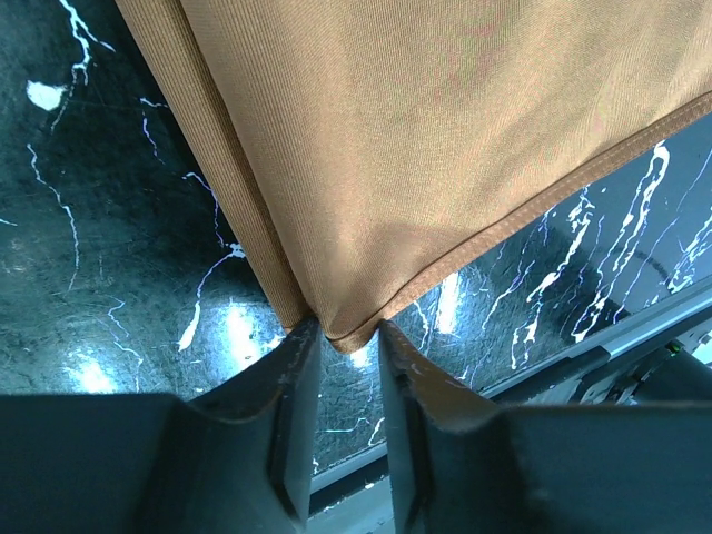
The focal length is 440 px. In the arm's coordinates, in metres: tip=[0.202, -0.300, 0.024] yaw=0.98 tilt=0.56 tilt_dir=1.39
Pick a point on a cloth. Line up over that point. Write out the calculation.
Cloth: pixel (374, 139)
Where the gripper would land: (348, 322)
Offset right in the picture ≈ 0.011 m
Offset up in the picture ≈ 0.060 m
Picture right, in the arm's axes = (cos(yaw), sin(yaw)) = (cos(0.98), sin(0.98)) = (0.557, 0.830)
Picture up, in the arm's axes = (-sin(yaw), cos(yaw)) = (-0.830, 0.557)
Move = offset right * picture right + offset up * picture up = 0.011 * (0.557, 0.830) + 0.060 * (-0.830, 0.557) = (-0.044, 0.043) m
New position = tip + move = (0.202, -0.300) + (-0.044, 0.043) = (0.158, -0.257) m
Distance to move = sqrt((-0.044)^2 + 0.043^2) = 0.062 m
Already lined up (within 0.02 m)? 0.062 >= 0.02, so no
